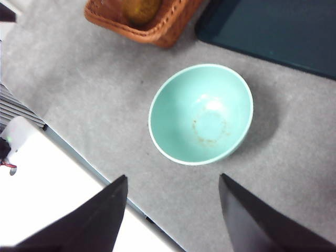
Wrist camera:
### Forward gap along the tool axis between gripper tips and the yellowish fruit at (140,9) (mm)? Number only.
327

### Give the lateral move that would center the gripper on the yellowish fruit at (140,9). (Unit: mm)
left: 51

